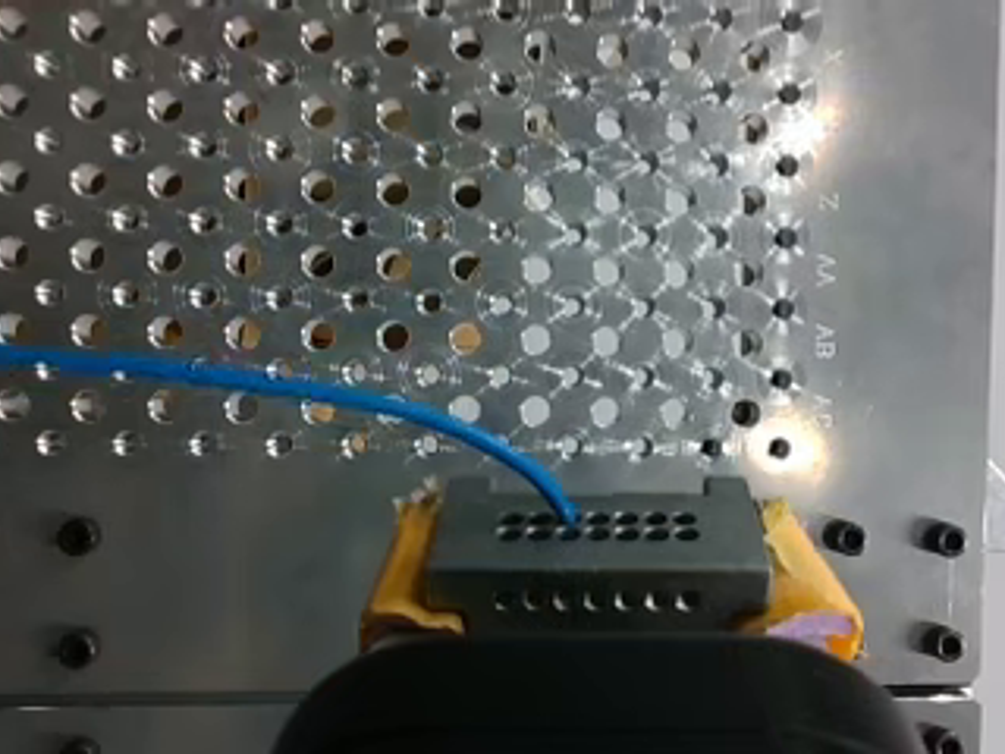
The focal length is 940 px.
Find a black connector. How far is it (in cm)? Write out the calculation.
Position in the image: (595, 551)
Endpoints: (431, 557), (767, 557)
Span in pixels = 767 - 431 = 336 px
Real span ≈ 3.9 cm
Distance = focal length · real span / span in pixels = 940 · 3.9 / 336 = 10.9 cm
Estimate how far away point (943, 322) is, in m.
0.274
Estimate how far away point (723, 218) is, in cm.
26.8
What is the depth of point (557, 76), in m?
0.263
